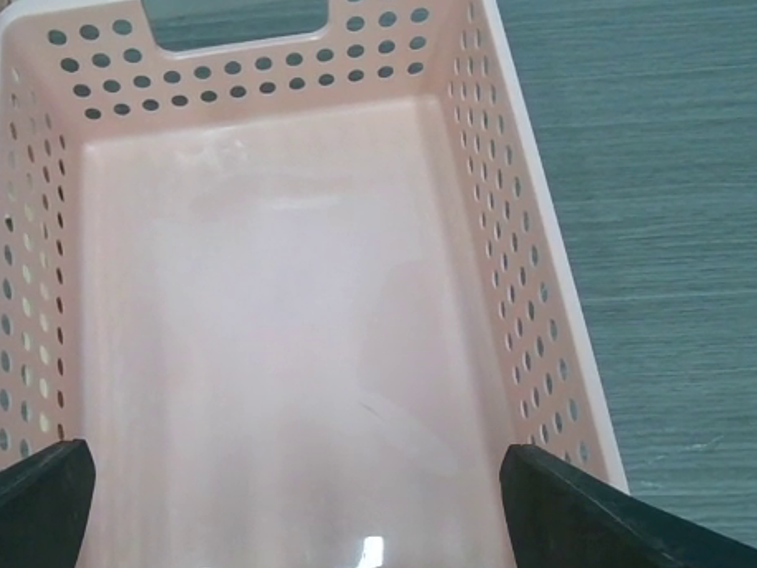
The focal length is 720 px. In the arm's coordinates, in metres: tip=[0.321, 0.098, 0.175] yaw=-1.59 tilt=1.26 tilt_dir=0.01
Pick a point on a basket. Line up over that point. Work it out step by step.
Basket: at (276, 307)
Where the gripper would land: (328, 560)
Offset right in the picture ~ -0.022 m
Offset up in the picture ~ 0.116 m
Picture right, in the arm's axes = (cos(yaw), sin(yaw)) = (cos(-1.59), sin(-1.59)) = (-0.019, -1.000)
Picture up, in the arm's axes = (-sin(yaw), cos(yaw)) = (1.000, -0.019)
Move = offset right * picture right + offset up * picture up = -0.022 * (-0.019, -1.000) + 0.116 * (1.000, -0.019) = (0.116, 0.020) m
Goal = tip + move = (0.321, 0.098) + (0.116, 0.020) = (0.437, 0.118) m
Distance to move = sqrt(0.116**2 + 0.020**2) = 0.118 m
Lined up before moving (within 0.02 m)? 0.118 >= 0.02, so no
